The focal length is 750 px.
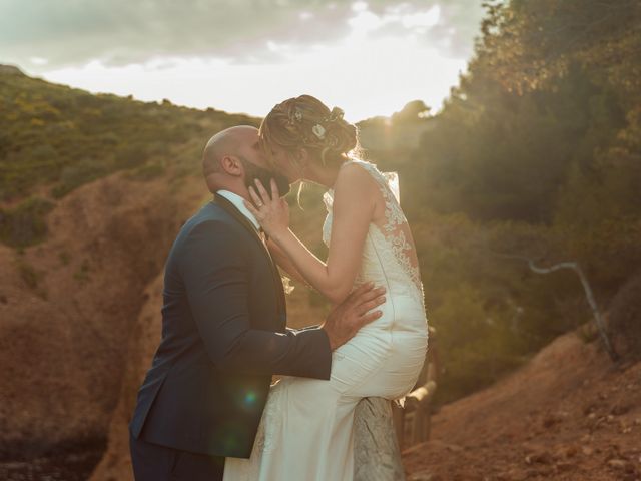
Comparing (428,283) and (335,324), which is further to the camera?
(428,283)

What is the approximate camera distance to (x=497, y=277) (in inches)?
649

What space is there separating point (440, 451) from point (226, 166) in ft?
21.8

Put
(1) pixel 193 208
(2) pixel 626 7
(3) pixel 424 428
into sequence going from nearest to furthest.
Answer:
(2) pixel 626 7 < (3) pixel 424 428 < (1) pixel 193 208

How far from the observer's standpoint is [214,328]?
232 cm

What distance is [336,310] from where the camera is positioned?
2.60 m

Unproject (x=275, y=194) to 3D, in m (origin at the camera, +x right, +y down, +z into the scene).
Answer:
(-0.16, -0.17, 2.72)

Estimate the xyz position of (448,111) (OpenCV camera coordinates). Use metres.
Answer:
(5.18, -5.22, 30.33)

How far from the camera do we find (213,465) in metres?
2.57

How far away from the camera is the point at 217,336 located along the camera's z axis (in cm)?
231

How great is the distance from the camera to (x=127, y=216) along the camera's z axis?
2808cm

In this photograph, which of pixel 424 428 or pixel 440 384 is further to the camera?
pixel 440 384

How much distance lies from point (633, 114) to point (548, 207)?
1063cm

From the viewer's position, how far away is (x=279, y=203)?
2.74 m

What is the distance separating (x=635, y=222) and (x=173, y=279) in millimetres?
11893

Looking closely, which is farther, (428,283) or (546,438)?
(428,283)

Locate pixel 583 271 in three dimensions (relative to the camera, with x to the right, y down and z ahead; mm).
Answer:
(4542, 528, 12922)

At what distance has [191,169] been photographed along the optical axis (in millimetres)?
30422

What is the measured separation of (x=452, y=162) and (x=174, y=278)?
82.5ft

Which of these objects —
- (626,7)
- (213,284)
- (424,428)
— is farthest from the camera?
(424,428)

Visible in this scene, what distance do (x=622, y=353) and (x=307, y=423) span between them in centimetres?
954

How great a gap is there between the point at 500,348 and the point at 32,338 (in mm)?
15735

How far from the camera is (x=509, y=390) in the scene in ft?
43.2
